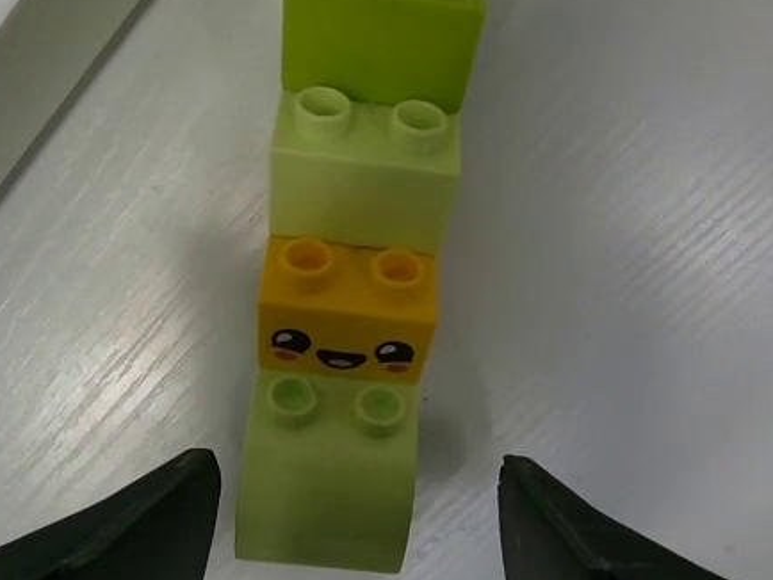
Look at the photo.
### In the image, is the yellow face brick at (344, 310) down or up with respect to the lime green block at (383, 31)?
down

### Is advancing the gripper 1.6 centimeters enough to take its fingertips past the lime green block at (383, 31)? Reply YES or NO.
NO

